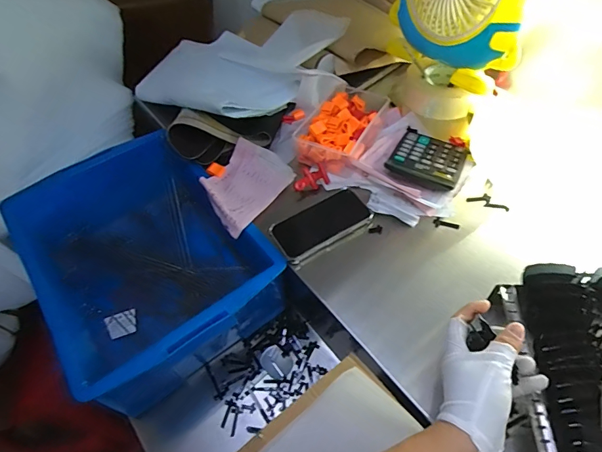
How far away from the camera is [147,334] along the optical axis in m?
0.670

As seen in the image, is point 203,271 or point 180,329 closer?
point 180,329

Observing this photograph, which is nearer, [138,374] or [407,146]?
[138,374]

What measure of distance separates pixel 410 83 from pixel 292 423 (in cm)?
60.1

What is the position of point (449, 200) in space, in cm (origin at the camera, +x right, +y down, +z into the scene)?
(24.1, -4.2, 63.0)

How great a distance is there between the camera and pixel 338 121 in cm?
69.7

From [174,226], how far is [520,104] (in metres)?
0.758

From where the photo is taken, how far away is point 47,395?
0.935 m

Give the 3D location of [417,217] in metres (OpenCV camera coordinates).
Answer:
(0.184, -0.014, 0.613)

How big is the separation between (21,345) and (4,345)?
29 mm

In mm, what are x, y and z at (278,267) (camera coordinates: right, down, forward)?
(-32, 58, 564)

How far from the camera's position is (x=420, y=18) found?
2.223ft

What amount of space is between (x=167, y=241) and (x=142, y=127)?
0.300 meters

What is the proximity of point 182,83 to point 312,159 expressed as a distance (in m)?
0.330

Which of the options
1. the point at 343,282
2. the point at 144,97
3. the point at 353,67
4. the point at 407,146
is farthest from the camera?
the point at 144,97

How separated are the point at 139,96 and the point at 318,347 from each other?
0.629 m

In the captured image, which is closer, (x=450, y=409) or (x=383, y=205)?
(x=450, y=409)

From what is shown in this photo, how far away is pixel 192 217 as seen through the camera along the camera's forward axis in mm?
833

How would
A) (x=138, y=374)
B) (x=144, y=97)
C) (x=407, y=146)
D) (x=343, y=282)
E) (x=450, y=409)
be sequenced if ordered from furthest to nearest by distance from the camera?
1. (x=144, y=97)
2. (x=407, y=146)
3. (x=343, y=282)
4. (x=138, y=374)
5. (x=450, y=409)

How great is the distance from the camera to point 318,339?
653 millimetres

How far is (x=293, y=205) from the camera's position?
2.182 feet

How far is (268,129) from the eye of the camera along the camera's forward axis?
71.0 cm

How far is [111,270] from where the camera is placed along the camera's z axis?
2.388ft
